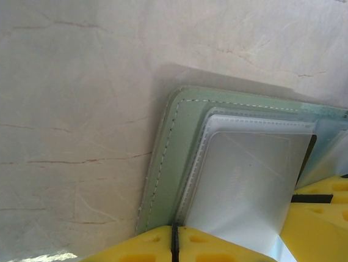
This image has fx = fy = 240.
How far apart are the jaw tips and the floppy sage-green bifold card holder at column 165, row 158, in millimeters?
About 36 millimeters.
